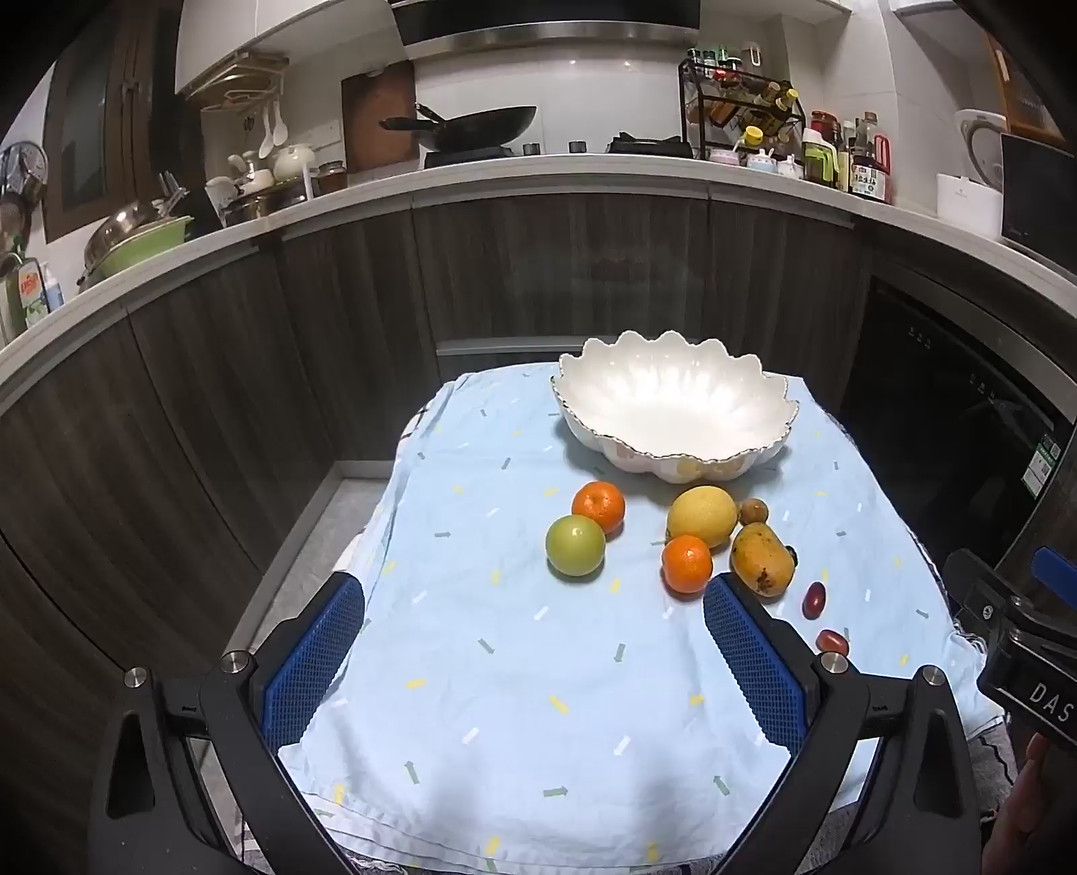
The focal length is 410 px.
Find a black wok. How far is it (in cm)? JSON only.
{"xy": [495, 126], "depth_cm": 74.3}
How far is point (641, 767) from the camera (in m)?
0.192
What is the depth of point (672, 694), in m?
0.230
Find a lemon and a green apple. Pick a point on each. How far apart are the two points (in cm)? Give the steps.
Lemon: pixel (705, 511), depth ≈ 30.8 cm
Green apple: pixel (573, 539), depth ≈ 30.3 cm
Difference in the image plane ≈ 10.8 cm
Depth difference = 30.8 − 30.3 = 0.5 cm
Distance = √(difference in the image plane² + depth difference²) = √(10.8² + 0.5²) = 10.8 cm
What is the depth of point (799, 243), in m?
0.637
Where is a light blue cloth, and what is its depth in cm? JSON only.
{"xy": [510, 718], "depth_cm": 22.8}
